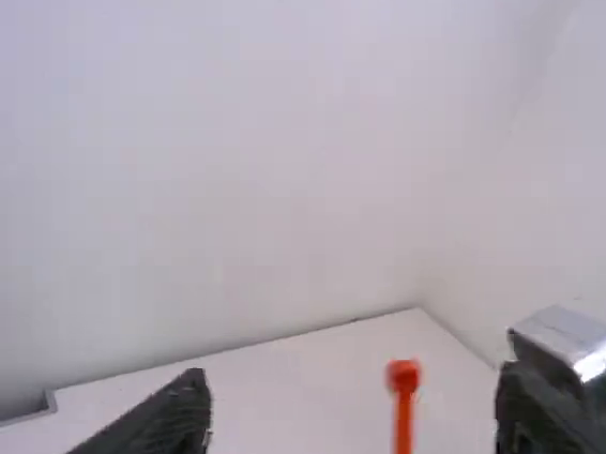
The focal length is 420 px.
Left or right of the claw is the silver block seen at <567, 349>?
Right.

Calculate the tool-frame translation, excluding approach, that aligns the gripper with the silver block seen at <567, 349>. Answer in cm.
Right: 7.5 cm; down: 2.7 cm.

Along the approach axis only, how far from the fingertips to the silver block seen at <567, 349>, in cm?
About 4.2 cm.

